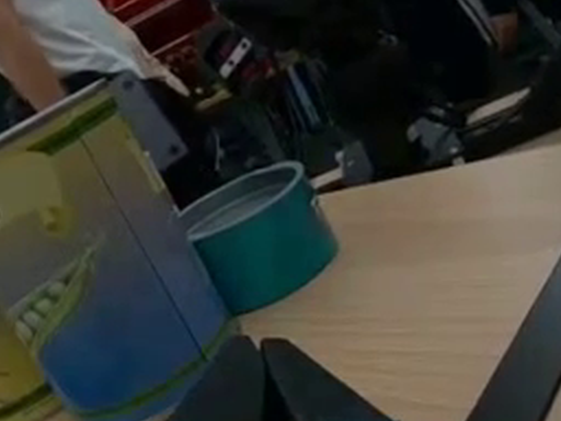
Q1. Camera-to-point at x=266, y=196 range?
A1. 28.6 centimeters, roughly.

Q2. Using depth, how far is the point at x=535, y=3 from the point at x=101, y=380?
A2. Straight line: 322.2 centimeters.

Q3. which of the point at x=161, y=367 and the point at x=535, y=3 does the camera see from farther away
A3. The point at x=535, y=3 is the more distant one.

